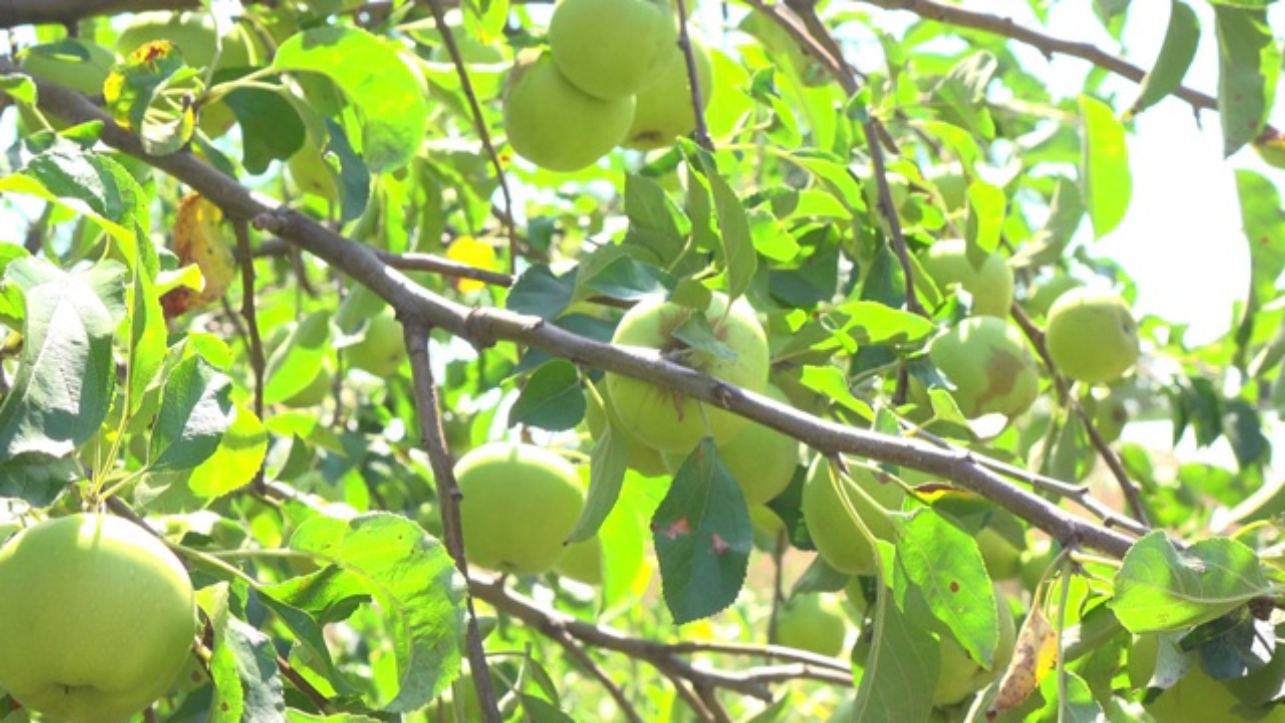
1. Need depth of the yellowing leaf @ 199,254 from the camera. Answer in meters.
The depth is 1.324 metres.
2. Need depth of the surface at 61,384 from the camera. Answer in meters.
The depth is 0.921 metres.
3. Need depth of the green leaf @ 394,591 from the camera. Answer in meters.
The depth is 0.992 metres.
